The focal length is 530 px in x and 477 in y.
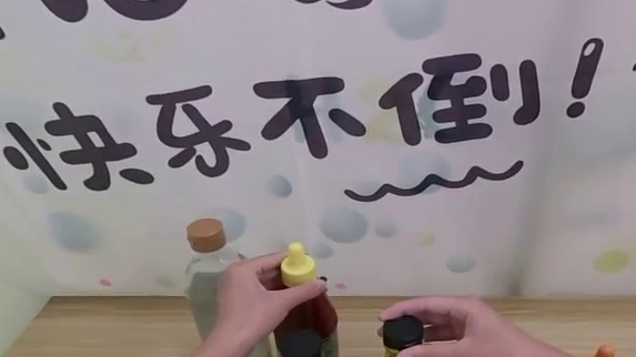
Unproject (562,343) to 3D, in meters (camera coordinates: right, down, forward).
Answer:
(0.323, 0.241, 0.646)

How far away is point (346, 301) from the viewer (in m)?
0.758

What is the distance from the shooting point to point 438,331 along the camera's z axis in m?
0.419

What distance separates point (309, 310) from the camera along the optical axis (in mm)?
501

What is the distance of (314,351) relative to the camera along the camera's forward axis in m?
0.397

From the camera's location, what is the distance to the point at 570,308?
2.273ft

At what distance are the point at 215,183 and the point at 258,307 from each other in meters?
0.245

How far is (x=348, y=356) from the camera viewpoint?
28.93 inches

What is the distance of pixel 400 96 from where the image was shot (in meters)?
0.538

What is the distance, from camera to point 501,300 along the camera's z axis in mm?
711

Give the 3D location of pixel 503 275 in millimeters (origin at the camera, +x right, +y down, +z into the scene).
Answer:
(249, 144, 679)

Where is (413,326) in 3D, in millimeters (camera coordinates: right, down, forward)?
(73, 127, 395)

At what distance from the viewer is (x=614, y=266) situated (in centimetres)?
65.7
